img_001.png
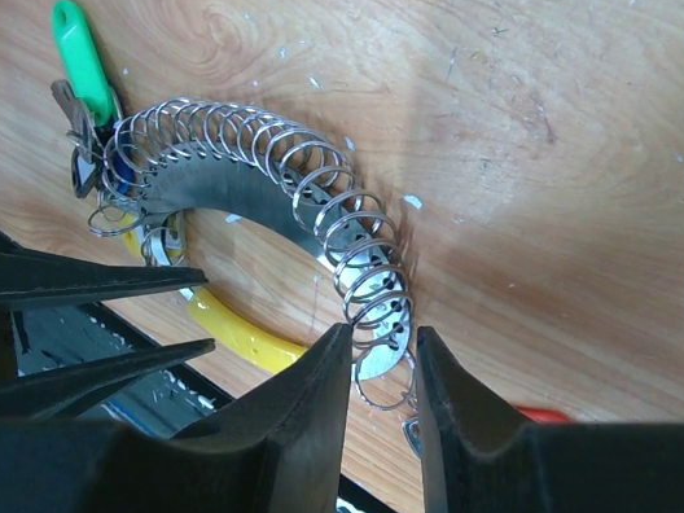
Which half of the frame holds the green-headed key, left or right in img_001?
left

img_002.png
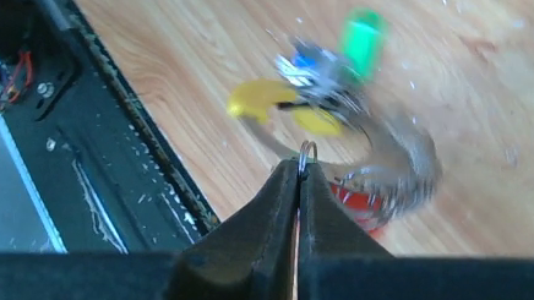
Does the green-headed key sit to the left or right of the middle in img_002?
right

